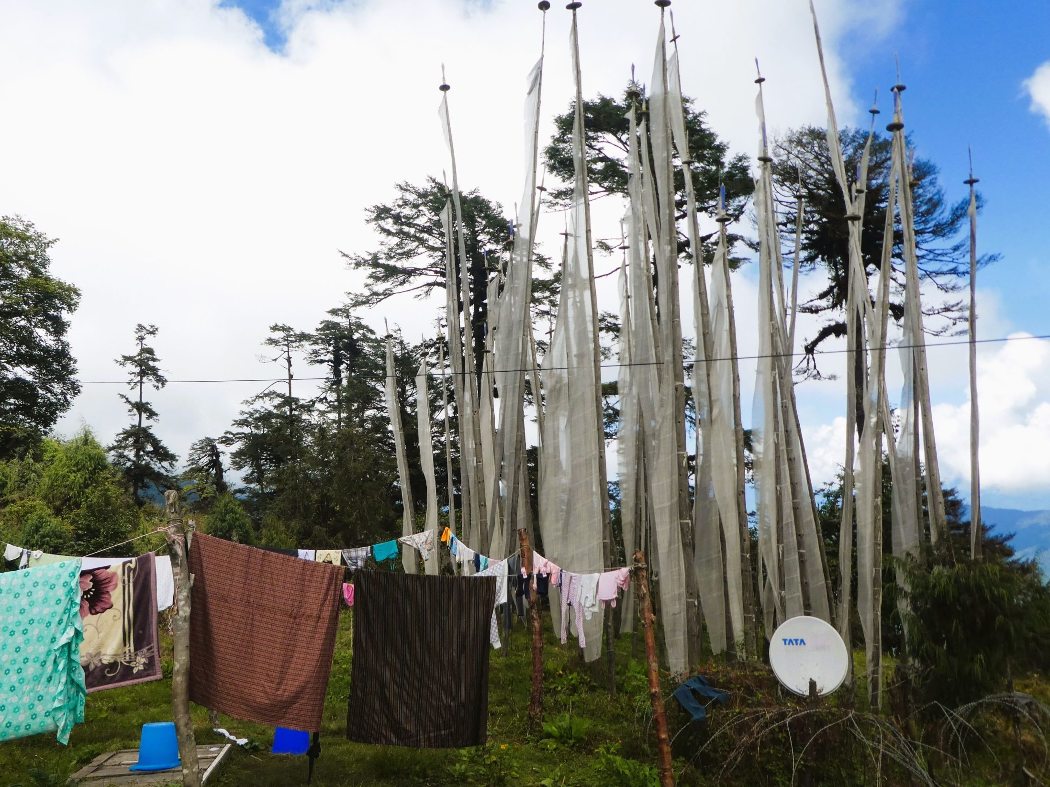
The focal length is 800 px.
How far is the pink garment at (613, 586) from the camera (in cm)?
617.2
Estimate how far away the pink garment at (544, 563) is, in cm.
657.4
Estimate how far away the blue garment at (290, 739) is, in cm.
593.0
